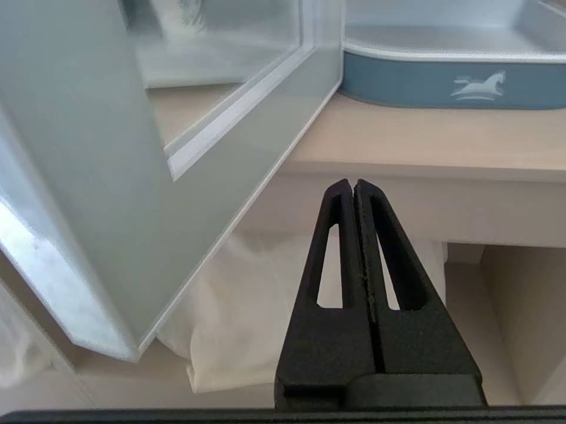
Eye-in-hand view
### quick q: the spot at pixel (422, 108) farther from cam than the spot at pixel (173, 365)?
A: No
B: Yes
A

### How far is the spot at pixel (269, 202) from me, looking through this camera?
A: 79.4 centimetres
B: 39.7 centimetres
B

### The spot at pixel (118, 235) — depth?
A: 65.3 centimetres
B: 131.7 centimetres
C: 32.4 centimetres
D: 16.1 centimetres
D

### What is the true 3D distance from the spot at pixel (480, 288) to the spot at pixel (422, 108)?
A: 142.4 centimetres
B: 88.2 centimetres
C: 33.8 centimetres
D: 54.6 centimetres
D

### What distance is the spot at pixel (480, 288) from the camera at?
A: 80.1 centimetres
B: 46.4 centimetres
A

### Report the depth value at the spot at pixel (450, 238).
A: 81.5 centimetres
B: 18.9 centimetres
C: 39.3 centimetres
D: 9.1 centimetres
C

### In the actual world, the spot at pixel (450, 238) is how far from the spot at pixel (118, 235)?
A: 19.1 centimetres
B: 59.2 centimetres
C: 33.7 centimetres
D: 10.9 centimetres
C

